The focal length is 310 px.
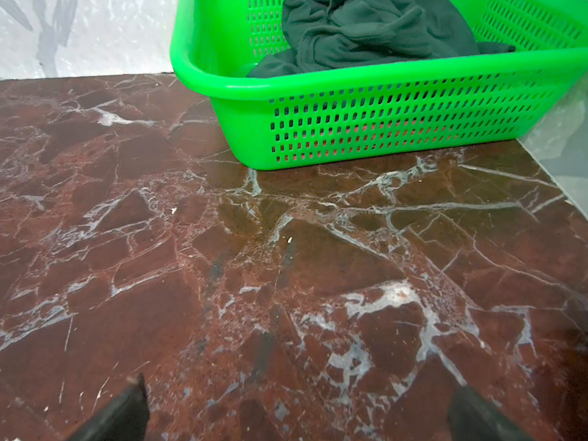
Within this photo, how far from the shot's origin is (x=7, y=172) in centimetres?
29.1

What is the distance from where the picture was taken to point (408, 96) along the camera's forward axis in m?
0.240

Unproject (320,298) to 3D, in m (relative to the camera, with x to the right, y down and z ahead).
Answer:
(0.017, 0.050, 0.209)

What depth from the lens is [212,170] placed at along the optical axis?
29.0 cm

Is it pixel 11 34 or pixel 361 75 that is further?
pixel 11 34

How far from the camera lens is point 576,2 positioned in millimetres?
289

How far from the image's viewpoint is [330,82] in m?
0.197

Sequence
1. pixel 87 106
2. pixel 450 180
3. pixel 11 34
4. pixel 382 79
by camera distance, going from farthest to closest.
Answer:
pixel 11 34 > pixel 87 106 > pixel 450 180 > pixel 382 79

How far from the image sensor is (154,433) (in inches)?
6.34

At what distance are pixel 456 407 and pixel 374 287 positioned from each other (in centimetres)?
12.5

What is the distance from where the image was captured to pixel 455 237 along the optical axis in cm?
24.2

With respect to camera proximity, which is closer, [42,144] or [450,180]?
[450,180]

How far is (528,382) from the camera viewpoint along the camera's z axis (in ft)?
0.579

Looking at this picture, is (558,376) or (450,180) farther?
(450,180)

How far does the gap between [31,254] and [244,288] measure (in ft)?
0.544

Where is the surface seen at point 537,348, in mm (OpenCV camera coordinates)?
(150, 74, 189)

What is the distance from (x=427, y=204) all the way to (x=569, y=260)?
0.106 meters

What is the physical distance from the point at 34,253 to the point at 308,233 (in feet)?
0.681

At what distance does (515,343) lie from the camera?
0.190 meters

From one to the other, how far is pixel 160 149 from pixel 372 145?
0.677ft

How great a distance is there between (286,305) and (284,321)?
11 millimetres

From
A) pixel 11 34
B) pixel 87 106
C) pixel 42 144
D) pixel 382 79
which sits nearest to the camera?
pixel 382 79

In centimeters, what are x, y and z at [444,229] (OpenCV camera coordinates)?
(12.1, 0.7, 24.7)
